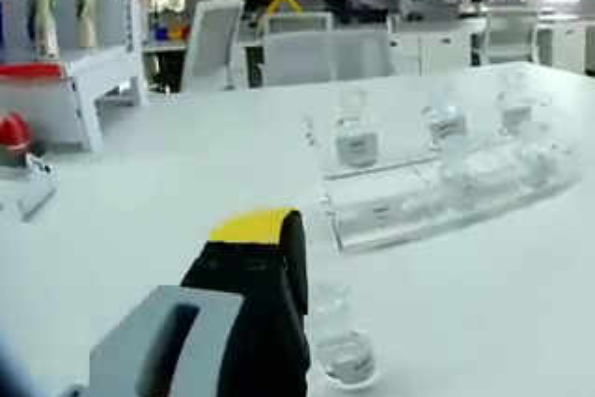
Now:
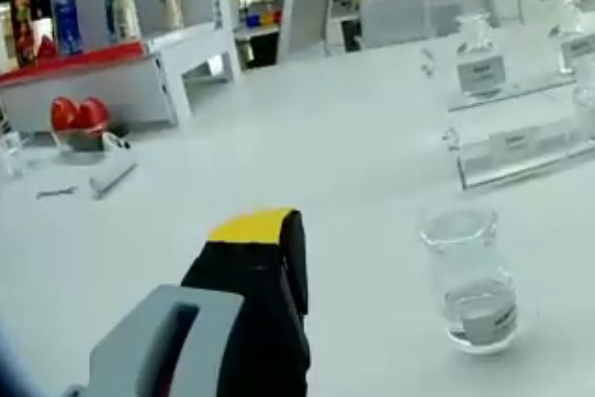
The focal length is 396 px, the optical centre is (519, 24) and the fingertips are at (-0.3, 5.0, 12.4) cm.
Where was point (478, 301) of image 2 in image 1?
[344, 348]
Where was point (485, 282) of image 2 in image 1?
[348, 334]
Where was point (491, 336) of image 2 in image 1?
[355, 377]
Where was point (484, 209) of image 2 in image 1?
[340, 283]
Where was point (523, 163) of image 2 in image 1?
[392, 229]
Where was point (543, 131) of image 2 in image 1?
[410, 202]
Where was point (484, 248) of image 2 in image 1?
[342, 312]
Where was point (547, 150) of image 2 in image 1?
[414, 218]
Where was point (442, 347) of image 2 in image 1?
[319, 382]
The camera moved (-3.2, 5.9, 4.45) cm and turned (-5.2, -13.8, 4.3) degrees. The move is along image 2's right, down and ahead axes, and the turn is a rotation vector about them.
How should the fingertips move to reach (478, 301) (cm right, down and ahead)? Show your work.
Match in image 1: (344, 348)
Lens distortion: too large to triangulate
Estimated depth ≈ 16.0 cm
Right of the camera ≈ -2.0 cm
Down from the camera ≈ 13.7 cm
From the fingertips = (right, down, depth) - fingertips = (-2.0, 13.7, 16.0) - (-0.3, 5.0, 12.4) = (-1.7, 8.7, 3.6) cm
Would the fingertips close on that exact spot? no
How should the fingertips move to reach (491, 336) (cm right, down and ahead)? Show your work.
Match in image 1: (355, 377)
Lens distortion: too large to triangulate
Estimated depth ≈ 16.1 cm
Right of the camera ≈ -1.5 cm
Down from the camera ≈ 16.6 cm
From the fingertips = (right, down, depth) - fingertips = (-1.5, 16.6, 16.1) - (-0.3, 5.0, 12.4) = (-1.2, 11.6, 3.7) cm
Would the fingertips close on that exact spot? no
